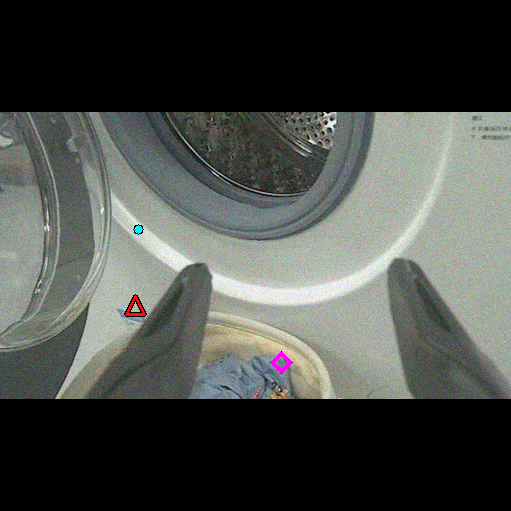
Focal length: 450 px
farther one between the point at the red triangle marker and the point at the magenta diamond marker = The point at the red triangle marker.
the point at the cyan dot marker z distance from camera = 601 millimeters.
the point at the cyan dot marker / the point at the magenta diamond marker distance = 253 millimeters.
